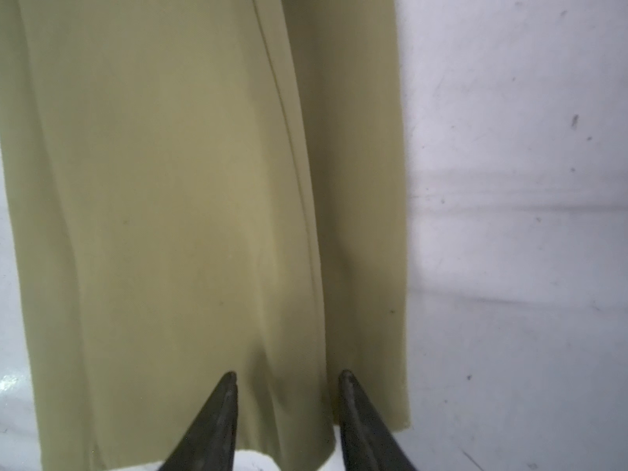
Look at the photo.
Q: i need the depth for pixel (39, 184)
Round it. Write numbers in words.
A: Fourteen centimetres
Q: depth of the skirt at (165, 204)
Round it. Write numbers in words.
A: Eleven centimetres
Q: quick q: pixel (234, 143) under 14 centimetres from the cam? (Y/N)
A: Y
